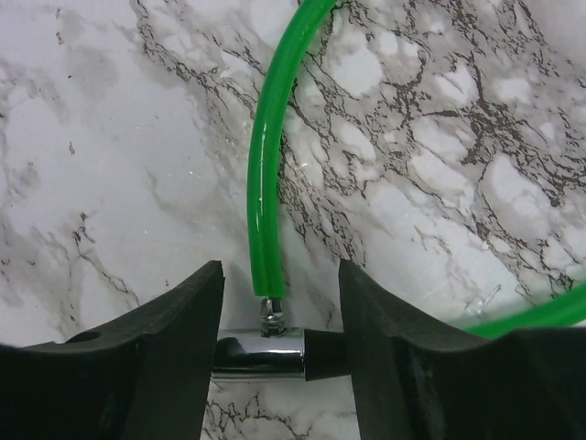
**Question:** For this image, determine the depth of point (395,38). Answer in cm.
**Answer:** 16.1cm

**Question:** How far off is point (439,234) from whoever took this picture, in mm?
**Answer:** 159mm

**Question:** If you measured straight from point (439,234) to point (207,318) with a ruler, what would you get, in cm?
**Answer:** 10.5cm

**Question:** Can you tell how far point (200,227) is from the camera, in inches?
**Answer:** 6.6in

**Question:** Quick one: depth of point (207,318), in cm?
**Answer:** 12.1cm

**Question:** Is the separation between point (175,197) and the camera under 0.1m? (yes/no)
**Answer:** no

